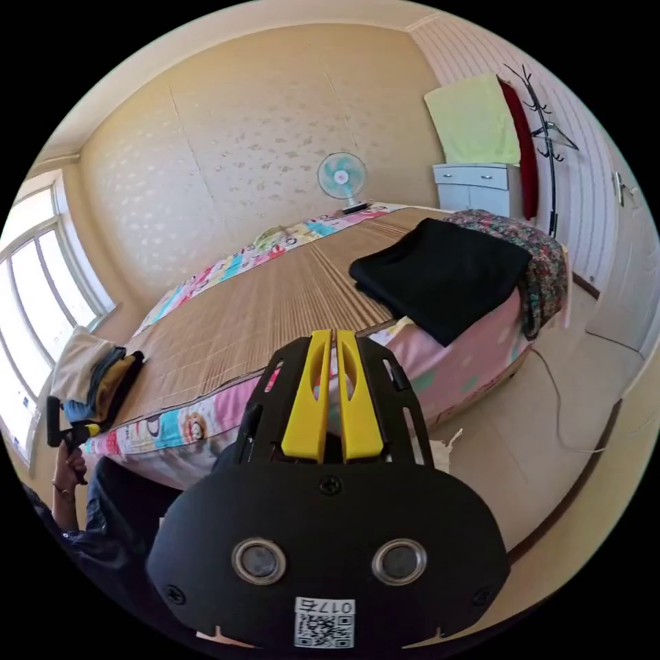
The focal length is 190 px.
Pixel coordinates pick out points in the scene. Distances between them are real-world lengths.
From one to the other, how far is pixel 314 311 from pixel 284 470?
369mm

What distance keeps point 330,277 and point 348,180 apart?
1099 millimetres

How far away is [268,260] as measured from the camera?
0.89 m

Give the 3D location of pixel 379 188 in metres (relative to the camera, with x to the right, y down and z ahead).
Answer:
(0.420, -1.284, 1.355)

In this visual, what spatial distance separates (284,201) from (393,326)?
154.3 centimetres

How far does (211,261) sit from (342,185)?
122.9cm

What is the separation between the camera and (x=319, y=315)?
38.7 cm

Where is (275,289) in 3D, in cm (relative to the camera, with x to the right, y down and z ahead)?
(-17.0, -14.2, 56.5)

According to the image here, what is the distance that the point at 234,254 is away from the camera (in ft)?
4.71

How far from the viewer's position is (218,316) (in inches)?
22.31

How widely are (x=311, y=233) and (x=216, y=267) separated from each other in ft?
2.56

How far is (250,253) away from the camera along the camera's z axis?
1.22 meters

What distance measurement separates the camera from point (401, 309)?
29.0 cm

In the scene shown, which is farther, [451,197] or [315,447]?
[451,197]

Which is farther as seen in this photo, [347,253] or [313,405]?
[347,253]

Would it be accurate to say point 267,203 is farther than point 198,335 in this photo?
Yes

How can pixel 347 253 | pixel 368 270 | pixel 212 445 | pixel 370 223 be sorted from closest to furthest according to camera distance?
pixel 212 445
pixel 368 270
pixel 347 253
pixel 370 223

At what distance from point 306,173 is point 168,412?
5.620ft

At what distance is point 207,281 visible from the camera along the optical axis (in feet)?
3.44

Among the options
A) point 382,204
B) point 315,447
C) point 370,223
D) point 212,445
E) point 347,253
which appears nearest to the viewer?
point 315,447

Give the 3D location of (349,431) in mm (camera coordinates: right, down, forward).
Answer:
(7, 34, 64)

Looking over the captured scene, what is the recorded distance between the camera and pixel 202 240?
1.30m

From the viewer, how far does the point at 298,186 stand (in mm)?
1257
